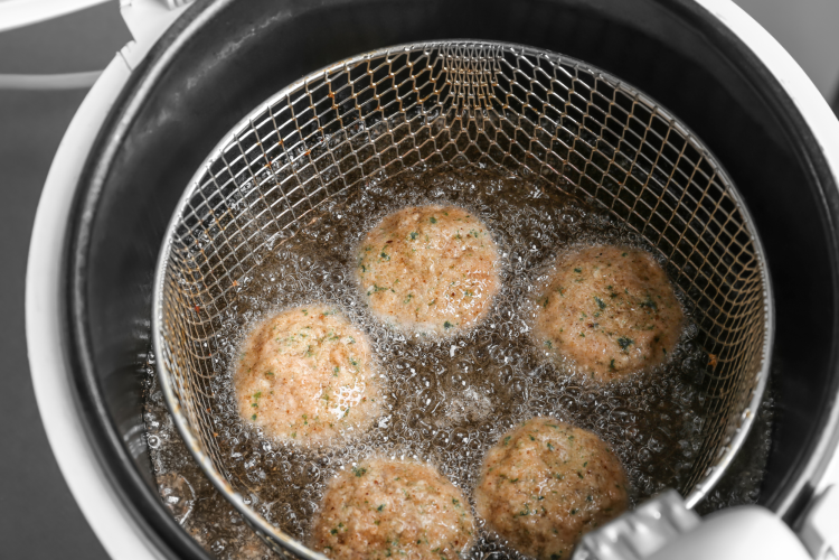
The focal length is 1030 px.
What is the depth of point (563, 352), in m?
0.318
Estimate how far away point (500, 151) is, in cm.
35.1
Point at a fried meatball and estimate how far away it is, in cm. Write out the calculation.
Location: (609, 311)
Edges: (537, 307), (682, 317)
Size in pixels = sqrt((682 - 537)^2 + (317 - 307)^2) = 145 px
Real size ≈ 4.5 cm
Distance = focal length * real size / size in pixels = 1030 * 4.5 / 145 = 32.0 cm
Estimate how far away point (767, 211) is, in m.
0.301
